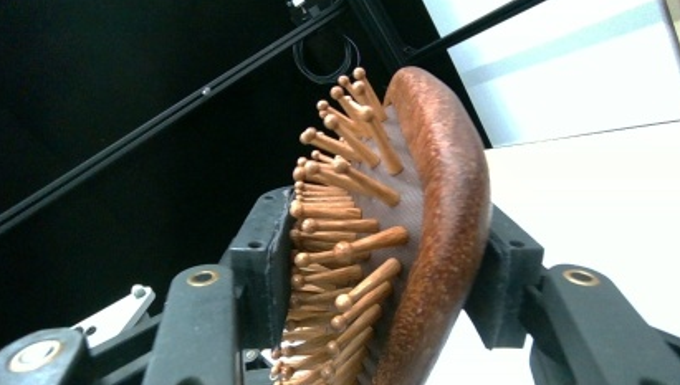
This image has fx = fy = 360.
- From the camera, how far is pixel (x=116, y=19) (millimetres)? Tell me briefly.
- The z-distance from the camera to pixel (x=116, y=19) is 1089 mm.
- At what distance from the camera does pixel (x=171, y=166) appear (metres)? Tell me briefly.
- Along the camera's viewing axis, pixel (x=171, y=166) is 1.164 m out.
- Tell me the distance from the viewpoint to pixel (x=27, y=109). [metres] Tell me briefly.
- Pixel (x=27, y=109) lies at roughly 1.007 m from the camera.
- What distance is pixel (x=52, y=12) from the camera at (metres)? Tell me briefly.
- Pixel (x=52, y=12) has a depth from the camera of 1.015 m.
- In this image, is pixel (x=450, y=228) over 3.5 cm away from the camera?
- Yes.
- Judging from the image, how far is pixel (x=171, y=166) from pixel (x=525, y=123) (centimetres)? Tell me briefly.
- The estimated distance from pixel (x=525, y=123) to pixel (x=171, y=166) is 141.4 cm.
